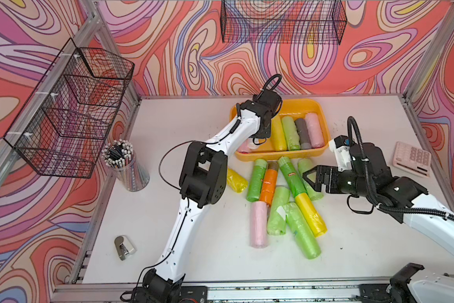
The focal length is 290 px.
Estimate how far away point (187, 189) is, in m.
0.642
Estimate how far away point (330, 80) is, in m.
1.208
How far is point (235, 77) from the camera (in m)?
1.185
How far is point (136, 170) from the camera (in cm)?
89.5
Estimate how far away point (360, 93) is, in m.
1.261
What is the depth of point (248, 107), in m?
0.777
